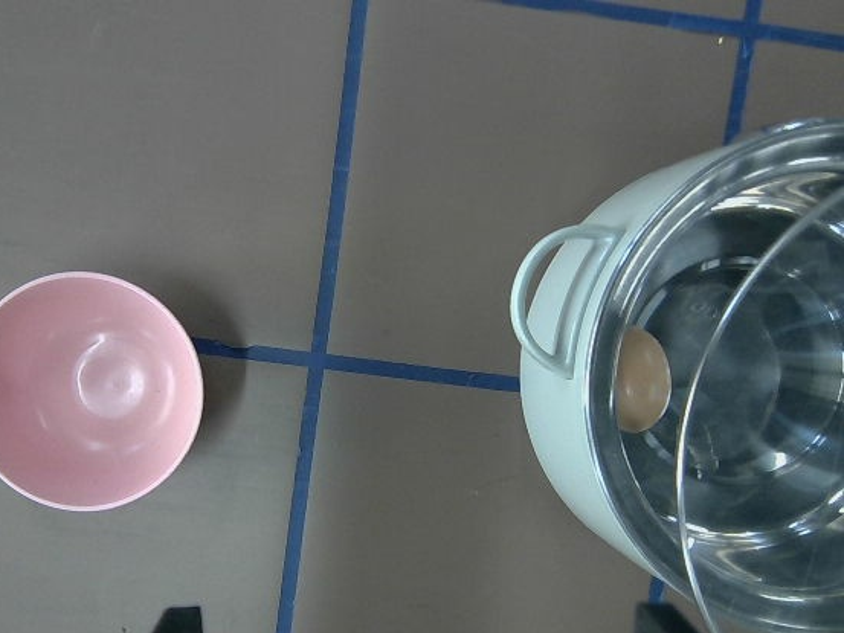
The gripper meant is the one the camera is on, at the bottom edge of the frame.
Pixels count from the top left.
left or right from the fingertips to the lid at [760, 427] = right
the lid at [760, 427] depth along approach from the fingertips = 25.8cm
